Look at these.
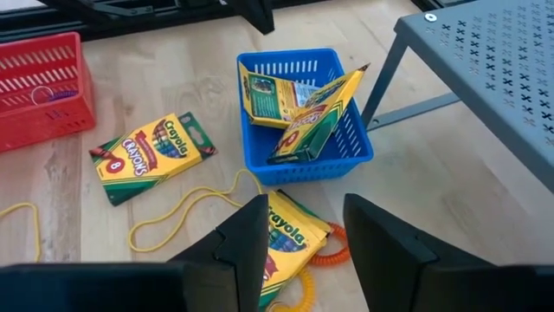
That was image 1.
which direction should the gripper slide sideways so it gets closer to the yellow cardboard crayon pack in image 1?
left
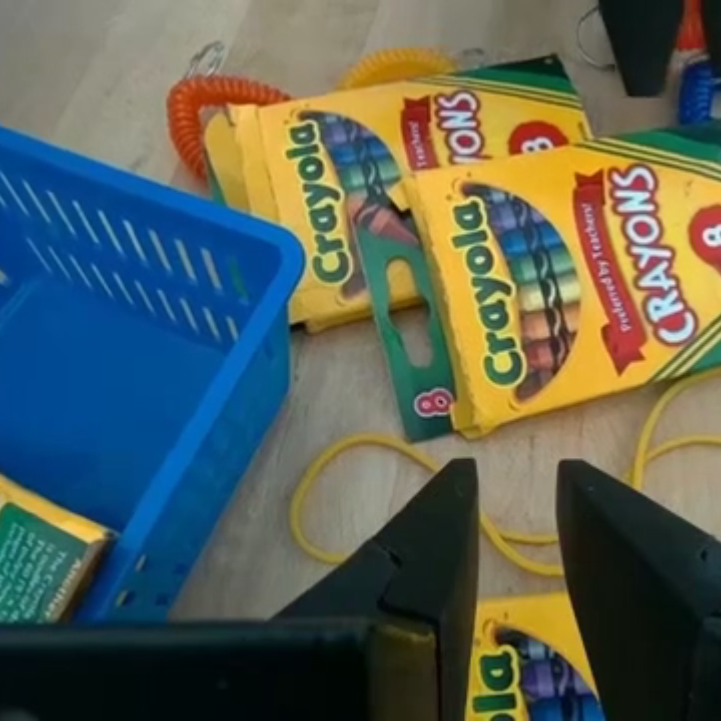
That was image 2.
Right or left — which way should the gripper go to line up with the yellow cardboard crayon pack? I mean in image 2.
right
